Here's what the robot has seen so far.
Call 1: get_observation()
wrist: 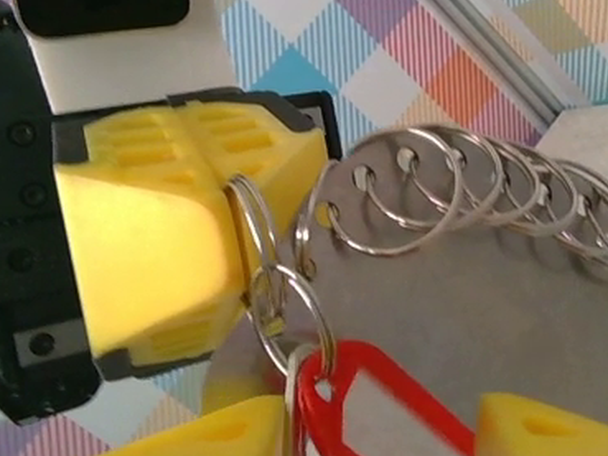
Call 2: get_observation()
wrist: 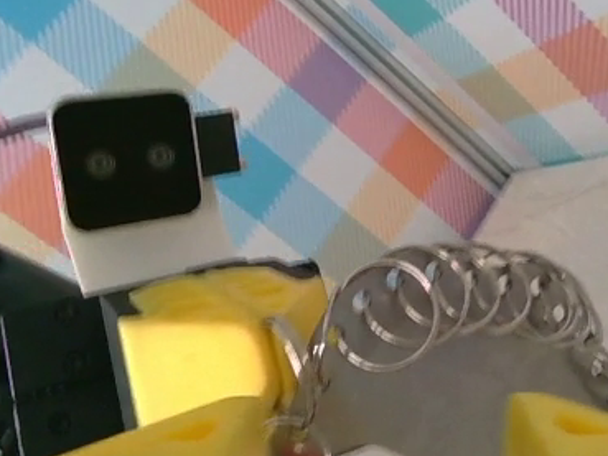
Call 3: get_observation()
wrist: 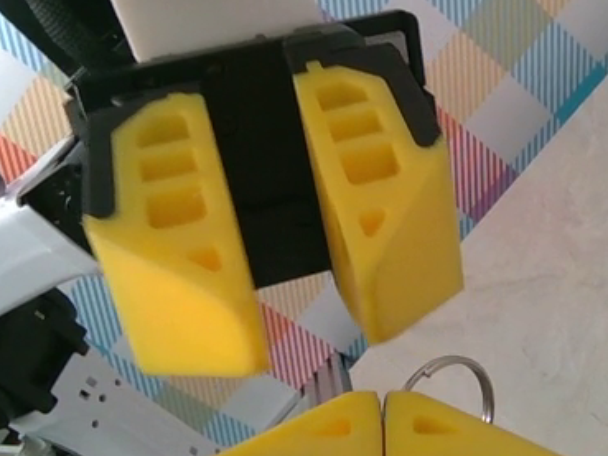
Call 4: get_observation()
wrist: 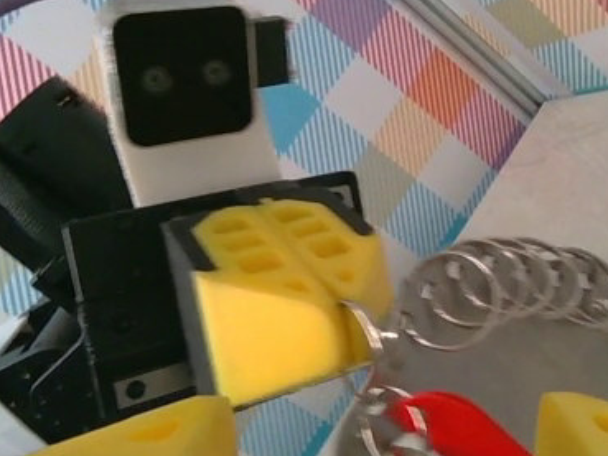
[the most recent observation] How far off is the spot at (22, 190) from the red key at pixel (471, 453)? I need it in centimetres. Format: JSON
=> {"result_cm": 19.8}
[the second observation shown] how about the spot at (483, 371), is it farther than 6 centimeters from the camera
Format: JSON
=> {"result": true}
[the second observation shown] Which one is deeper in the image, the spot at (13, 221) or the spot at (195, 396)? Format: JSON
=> {"result": "spot at (13, 221)"}
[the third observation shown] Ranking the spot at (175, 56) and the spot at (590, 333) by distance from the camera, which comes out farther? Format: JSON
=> {"result": "spot at (590, 333)"}
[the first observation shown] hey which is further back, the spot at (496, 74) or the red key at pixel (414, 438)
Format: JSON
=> {"result": "spot at (496, 74)"}
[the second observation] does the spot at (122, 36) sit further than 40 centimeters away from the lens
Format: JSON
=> {"result": true}
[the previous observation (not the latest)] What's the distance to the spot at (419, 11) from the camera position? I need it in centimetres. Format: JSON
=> {"result_cm": 75.0}
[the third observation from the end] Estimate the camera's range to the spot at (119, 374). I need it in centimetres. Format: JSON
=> {"result_cm": 16.8}
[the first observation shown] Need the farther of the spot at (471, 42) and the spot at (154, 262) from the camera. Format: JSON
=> {"result": "spot at (471, 42)"}
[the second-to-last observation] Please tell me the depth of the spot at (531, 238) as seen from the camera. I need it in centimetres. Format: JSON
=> {"result_cm": 67.3}
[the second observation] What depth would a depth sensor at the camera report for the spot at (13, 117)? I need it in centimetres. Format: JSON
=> {"result_cm": 78.3}
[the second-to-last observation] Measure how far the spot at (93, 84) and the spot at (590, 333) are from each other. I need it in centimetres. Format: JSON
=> {"result_cm": 48.3}
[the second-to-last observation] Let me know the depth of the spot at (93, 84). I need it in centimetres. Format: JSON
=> {"result_cm": 16.0}
